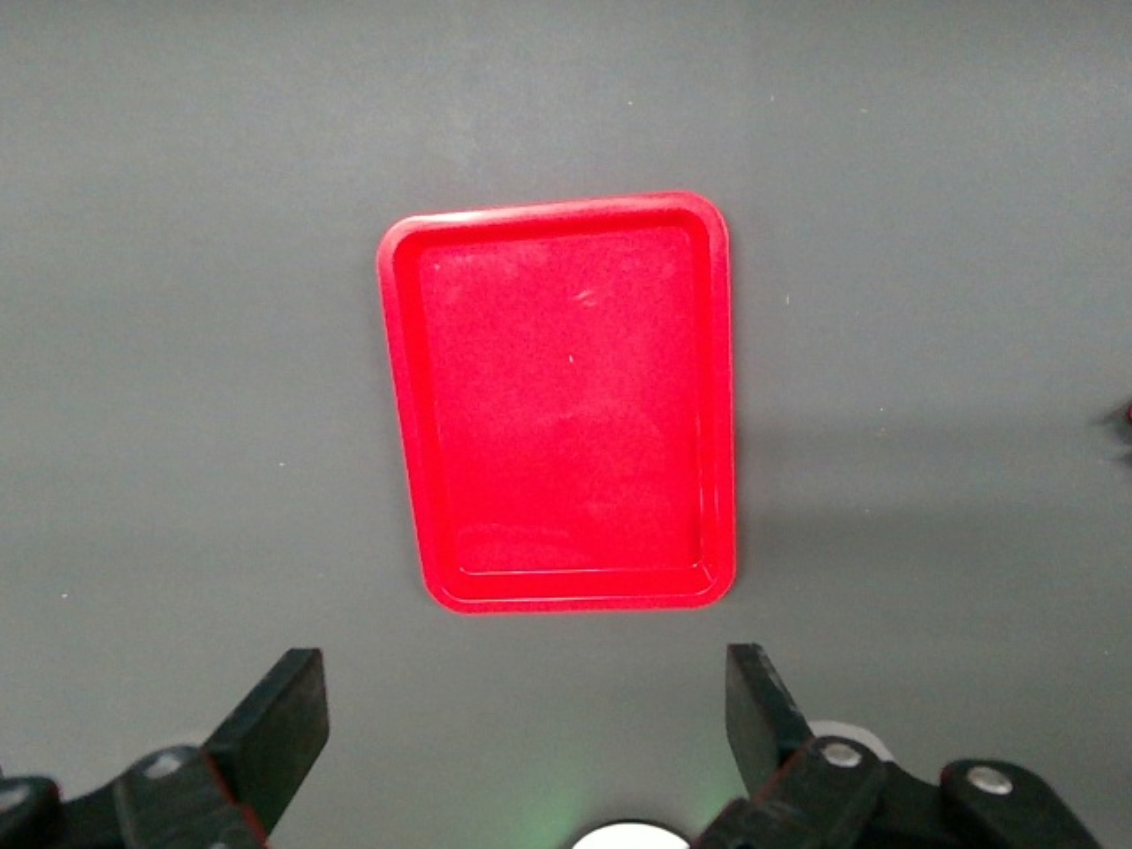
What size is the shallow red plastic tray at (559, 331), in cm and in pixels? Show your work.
Physical size ~ 33.1 cm
Opposite edges: (548, 204), (581, 609)
Apparent size = sqrt((581 - 548)**2 + (609 - 204)**2) = 406 px
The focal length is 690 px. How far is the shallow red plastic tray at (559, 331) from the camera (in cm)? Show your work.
Distance = focal length * physical size / apparent size = 690 * 33.1 / 406 = 56.3 cm
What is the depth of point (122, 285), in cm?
57.4
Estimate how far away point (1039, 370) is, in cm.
52.4
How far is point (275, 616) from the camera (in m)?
0.645
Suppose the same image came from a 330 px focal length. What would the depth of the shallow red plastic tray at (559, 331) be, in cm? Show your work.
Distance = focal length * physical size / apparent size = 330 * 33.1 / 406 = 26.9 cm
